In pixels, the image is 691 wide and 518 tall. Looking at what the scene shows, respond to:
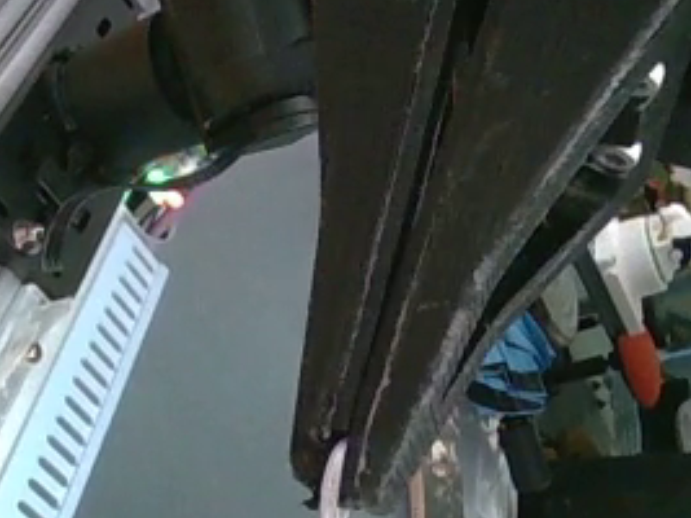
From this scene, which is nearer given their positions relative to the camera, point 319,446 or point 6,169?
point 319,446

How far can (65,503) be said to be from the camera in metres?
0.404

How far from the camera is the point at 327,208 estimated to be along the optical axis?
12.0 centimetres

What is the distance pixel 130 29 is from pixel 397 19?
35.4 centimetres

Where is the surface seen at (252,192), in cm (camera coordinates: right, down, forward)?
(-5.8, -4.1, 63.3)

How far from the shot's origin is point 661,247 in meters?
1.397

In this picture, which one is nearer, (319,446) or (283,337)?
(319,446)

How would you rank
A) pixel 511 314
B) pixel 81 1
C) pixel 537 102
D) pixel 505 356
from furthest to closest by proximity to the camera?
pixel 505 356
pixel 81 1
pixel 511 314
pixel 537 102

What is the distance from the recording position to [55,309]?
1.412 feet

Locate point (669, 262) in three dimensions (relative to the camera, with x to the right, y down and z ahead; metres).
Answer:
(0.445, 0.006, 1.411)

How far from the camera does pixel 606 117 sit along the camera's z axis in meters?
0.117

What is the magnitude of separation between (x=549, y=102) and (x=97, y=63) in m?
0.369

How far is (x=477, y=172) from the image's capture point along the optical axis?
11.5 cm

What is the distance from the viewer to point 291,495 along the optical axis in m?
0.567

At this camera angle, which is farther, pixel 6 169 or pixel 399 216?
pixel 6 169

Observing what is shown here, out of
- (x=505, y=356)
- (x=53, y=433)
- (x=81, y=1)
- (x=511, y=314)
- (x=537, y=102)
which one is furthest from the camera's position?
(x=505, y=356)

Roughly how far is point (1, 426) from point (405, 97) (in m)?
0.314

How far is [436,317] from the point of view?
0.116 m

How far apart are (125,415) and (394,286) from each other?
0.362m

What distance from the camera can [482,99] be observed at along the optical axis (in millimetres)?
114

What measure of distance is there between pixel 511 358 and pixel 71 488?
0.496 m

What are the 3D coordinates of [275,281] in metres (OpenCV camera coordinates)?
(-0.044, 0.014, 0.627)

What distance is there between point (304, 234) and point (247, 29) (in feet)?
0.932
